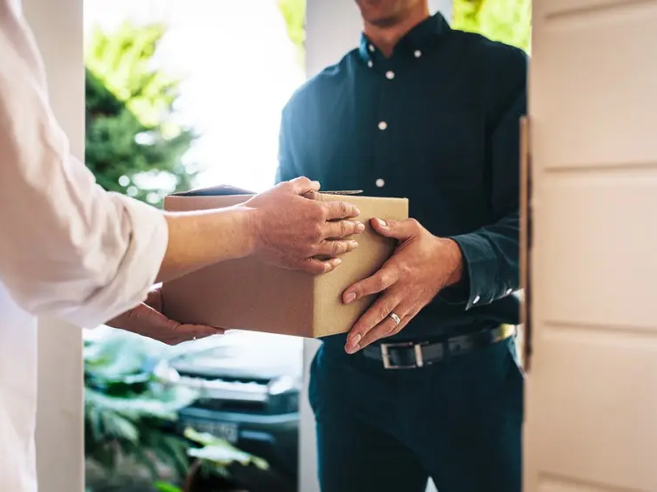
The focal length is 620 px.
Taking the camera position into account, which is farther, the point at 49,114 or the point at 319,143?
the point at 319,143

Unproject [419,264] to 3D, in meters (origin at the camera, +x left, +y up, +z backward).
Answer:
(-0.11, -0.02, -0.77)

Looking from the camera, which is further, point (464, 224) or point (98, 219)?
point (464, 224)

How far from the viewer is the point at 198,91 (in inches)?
49.0

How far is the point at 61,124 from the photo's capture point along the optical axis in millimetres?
1132

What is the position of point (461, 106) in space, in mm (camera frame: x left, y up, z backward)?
(-189, 198, -883)

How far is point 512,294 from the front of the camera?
856mm

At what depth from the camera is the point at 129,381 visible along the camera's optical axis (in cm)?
154

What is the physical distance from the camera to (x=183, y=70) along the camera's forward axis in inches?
50.5

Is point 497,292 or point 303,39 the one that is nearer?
point 497,292

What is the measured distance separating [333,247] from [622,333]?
0.30m

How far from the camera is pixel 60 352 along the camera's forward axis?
3.83 ft

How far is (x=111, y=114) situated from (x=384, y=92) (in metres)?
0.93

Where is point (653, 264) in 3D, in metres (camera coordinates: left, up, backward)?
(-0.30, -0.02, -0.57)

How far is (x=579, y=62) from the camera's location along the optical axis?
61 cm

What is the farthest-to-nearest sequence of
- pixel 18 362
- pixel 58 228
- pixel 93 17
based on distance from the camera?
pixel 93 17 > pixel 18 362 > pixel 58 228

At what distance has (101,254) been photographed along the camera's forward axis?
533 millimetres

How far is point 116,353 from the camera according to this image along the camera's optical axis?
59.7 inches

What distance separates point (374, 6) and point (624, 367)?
1.97 ft

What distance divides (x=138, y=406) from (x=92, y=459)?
0.19 m

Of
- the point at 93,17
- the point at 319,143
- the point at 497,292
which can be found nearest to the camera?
the point at 497,292

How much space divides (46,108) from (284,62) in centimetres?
55

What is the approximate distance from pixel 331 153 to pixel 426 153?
0.50ft
